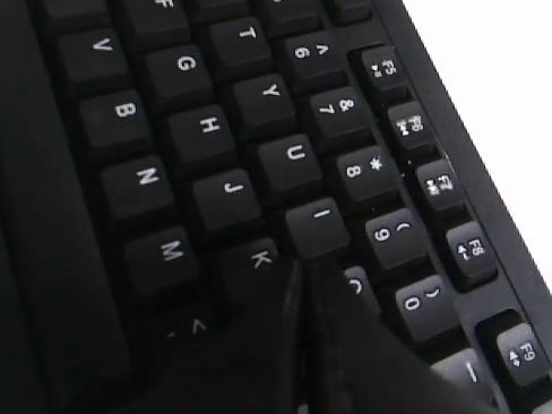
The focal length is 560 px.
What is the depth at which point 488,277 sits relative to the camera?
15.0cm

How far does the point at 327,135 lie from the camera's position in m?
0.151

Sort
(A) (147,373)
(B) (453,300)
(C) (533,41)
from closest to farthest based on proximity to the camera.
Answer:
(A) (147,373), (B) (453,300), (C) (533,41)

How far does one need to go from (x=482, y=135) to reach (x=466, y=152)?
0.116 feet

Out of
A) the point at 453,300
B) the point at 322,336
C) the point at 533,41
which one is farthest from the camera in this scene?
the point at 533,41

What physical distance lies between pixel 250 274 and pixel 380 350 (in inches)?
2.37

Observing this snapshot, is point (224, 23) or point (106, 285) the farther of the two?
point (224, 23)

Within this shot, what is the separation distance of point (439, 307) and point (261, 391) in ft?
0.289

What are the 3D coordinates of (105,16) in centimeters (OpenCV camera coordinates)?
(-4.6, -5.1, 15.0)

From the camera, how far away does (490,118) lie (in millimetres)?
195

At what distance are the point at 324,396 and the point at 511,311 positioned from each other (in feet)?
0.296

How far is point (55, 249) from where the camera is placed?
129mm

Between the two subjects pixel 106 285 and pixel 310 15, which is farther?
pixel 310 15

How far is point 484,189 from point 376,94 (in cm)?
4.2

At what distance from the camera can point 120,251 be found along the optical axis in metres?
0.132

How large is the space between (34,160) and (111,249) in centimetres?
2.8

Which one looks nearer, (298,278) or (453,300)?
(298,278)

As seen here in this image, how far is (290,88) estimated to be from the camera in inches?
6.14

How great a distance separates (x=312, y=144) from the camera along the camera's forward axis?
15.2cm

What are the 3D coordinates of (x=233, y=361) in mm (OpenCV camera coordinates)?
(-6, 20, 76)

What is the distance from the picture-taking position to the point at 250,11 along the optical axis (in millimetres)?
162

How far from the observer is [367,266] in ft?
0.475

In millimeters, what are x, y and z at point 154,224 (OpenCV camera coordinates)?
(-29, 4, 136)
